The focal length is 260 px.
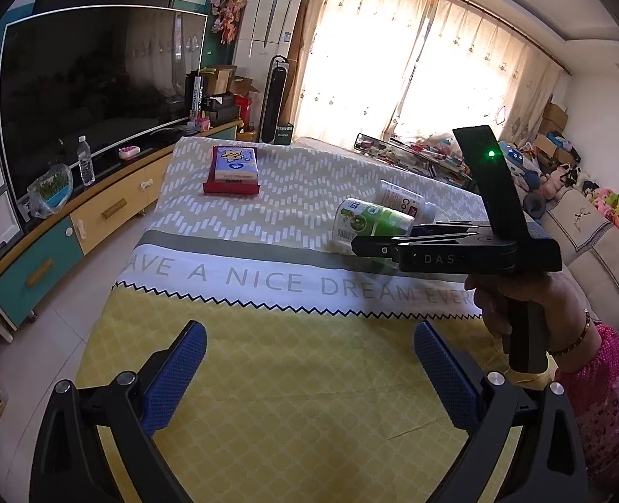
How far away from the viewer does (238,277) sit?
208 mm

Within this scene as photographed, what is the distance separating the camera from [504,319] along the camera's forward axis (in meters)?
0.17

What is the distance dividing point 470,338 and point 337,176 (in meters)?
0.30

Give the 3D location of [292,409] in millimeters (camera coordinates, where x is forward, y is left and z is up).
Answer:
(137, 10, -97)

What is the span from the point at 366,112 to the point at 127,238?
2.54m

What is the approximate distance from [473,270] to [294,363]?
13.5cm

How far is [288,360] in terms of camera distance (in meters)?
0.16

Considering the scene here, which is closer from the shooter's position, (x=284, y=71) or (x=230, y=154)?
(x=230, y=154)

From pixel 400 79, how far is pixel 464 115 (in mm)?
804

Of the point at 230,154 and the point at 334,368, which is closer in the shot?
the point at 334,368

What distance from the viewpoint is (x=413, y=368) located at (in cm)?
17.5

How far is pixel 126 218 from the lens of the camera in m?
1.10

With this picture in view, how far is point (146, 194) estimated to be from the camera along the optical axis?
3.909 ft

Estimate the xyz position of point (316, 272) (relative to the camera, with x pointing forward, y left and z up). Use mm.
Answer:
(232, -6, -19)

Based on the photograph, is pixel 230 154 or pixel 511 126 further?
pixel 511 126

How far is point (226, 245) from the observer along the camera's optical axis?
0.768ft

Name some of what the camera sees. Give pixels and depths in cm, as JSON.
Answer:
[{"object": "red tray", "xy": [231, 188], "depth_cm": 29.7}, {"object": "long table", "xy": [268, 376], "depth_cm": 15.1}, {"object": "blue tissue pack", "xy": [235, 162], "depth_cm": 30.3}]

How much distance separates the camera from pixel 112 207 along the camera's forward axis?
3.195 feet
